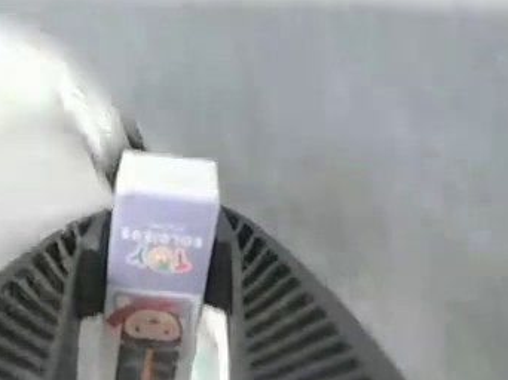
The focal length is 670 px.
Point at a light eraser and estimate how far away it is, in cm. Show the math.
Location: (164, 220)
Edges: (105, 307), (198, 318)
Apparent span = √((198 − 105)² + (318 − 307)²) = 94 px
True span ≈ 1.7 cm
Depth = focal length × true span / apparent span = 670 × 1.7 / 94 = 12.1 cm
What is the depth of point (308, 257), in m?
0.354
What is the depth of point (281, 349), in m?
0.091
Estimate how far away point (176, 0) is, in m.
0.507
